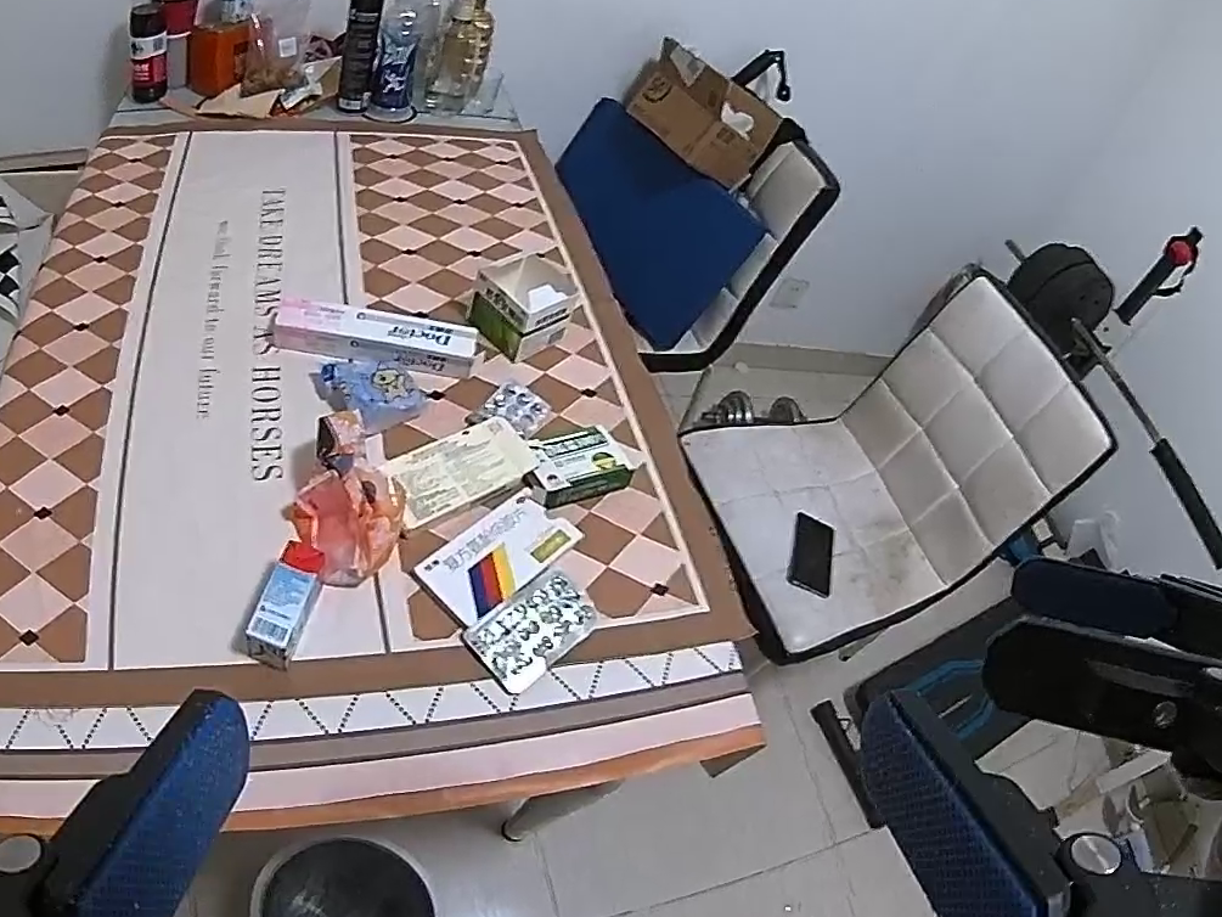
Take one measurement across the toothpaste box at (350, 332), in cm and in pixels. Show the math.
Actual span ≈ 21.9 cm
Endpoints: (272, 322), (479, 351)
Apparent span = √((479 − 272)² + (351 − 322)²) = 209 px
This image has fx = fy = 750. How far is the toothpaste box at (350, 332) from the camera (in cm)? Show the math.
Distance from the camera = focal length × actual span / apparent span = 750 × 21.9 / 209 = 78.6 cm
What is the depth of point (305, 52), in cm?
107.7
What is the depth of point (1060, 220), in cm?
179.7
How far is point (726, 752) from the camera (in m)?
0.592
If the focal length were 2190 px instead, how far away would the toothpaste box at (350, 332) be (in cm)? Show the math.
Distance from the camera = focal length × actual span / apparent span = 2190 × 21.9 / 209 = 229.5 cm
